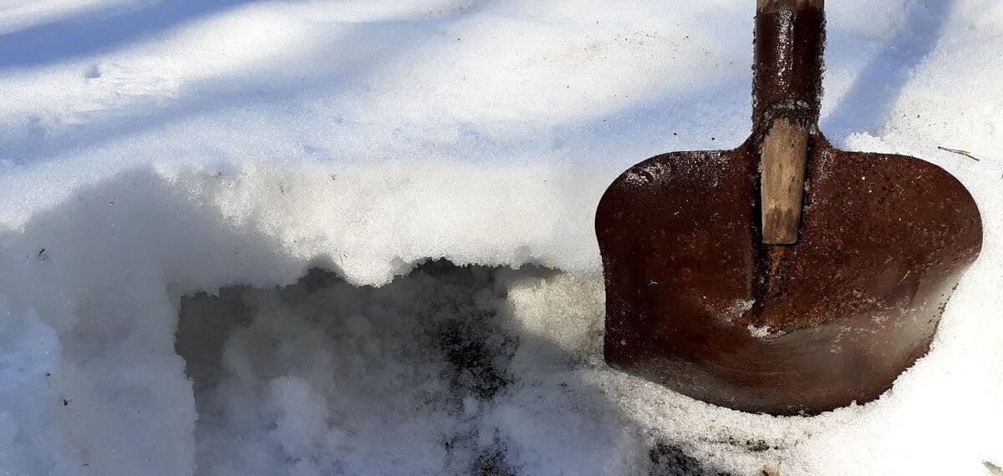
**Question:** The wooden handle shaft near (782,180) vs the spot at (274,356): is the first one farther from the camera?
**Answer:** no

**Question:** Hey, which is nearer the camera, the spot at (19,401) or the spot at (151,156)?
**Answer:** the spot at (19,401)

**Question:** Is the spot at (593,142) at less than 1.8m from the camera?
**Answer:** yes

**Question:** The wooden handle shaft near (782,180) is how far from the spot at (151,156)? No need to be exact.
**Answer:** 0.45m

